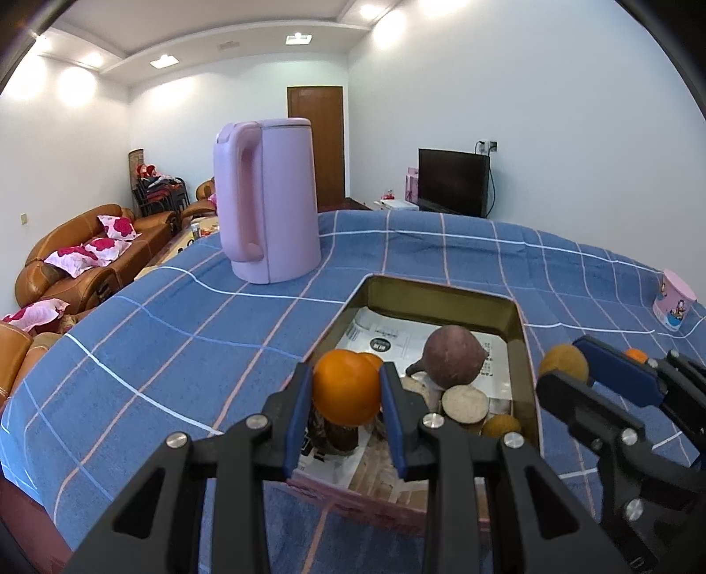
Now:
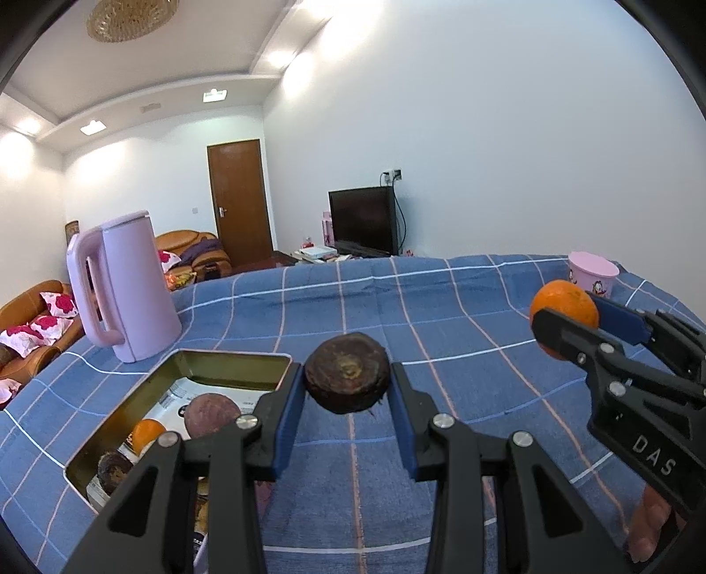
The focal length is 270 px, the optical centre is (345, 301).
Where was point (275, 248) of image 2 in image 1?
[347, 195]
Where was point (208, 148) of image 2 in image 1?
[288, 89]
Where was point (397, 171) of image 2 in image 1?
[493, 143]
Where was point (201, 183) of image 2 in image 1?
hidden
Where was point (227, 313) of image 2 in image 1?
[380, 246]
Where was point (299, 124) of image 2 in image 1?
[389, 78]
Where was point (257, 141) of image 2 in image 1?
[340, 89]
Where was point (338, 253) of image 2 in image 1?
[420, 210]
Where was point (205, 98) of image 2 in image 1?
[288, 41]
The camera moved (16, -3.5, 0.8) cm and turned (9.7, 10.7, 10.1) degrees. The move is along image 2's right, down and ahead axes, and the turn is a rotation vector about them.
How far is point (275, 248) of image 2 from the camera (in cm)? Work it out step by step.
Match in image 1: (347, 195)
Lens distortion: small
Without the rotation = (347, 195) rotated by (-9.7, -10.7, -10.1) degrees = (283, 249)
Disparity in x = 283 - 275 = 8 px, too small to triangulate
Depth by eye ≈ 441.6 cm
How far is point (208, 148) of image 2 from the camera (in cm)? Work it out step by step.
Match in image 1: (288, 89)
Lens distortion: too large to triangulate
Depth by eye ≈ 331.7 cm
